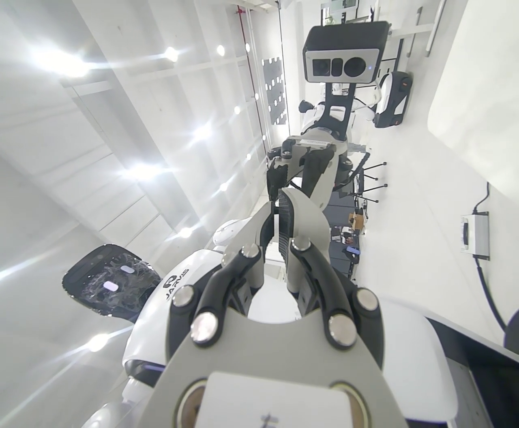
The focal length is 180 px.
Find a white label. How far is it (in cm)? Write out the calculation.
Location: (235, 400)
Opposite edges: (202, 400), (348, 400)
Apparent size = 348 − 202 = 146 px
True size ≈ 3.5 cm
Distance from the camera = focal length × true size ÷ apparent size = 180 × 3.5 ÷ 146 = 4.3 cm
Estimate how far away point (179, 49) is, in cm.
448.9
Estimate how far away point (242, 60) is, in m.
6.29
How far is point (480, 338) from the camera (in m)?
0.40
